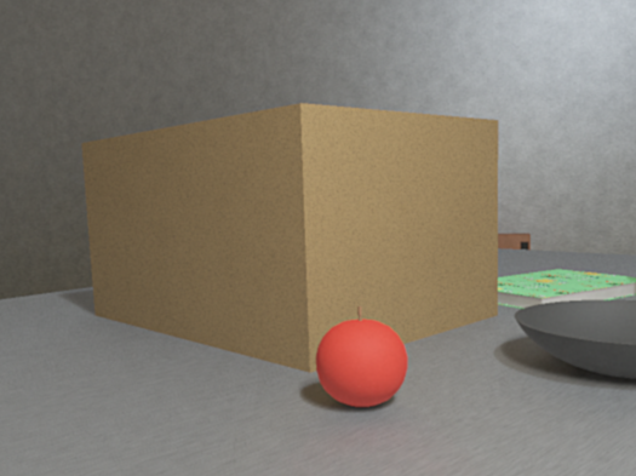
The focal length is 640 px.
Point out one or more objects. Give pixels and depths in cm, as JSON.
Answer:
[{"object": "book", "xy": [566, 287], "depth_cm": 81.4}]

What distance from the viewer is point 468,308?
2.285 ft

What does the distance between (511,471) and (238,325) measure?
317mm

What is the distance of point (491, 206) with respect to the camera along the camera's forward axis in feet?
2.37

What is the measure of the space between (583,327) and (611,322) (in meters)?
0.03

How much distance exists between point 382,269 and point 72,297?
58.3cm

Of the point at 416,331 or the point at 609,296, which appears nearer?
the point at 416,331

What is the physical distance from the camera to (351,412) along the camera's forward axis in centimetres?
43.3

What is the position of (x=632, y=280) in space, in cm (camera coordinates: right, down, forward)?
(41.2, 5.6, 85.5)

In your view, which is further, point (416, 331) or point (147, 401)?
point (416, 331)

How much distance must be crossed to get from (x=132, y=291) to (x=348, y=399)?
0.39m

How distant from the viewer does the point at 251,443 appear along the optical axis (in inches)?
15.05

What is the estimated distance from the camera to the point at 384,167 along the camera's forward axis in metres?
0.59

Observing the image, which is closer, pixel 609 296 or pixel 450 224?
pixel 450 224

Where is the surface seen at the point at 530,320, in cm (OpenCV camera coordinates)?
(18.9, 7.4, 57.7)

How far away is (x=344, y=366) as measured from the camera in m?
0.42

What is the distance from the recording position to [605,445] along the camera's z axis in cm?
37.0

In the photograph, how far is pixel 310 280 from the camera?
0.53 metres
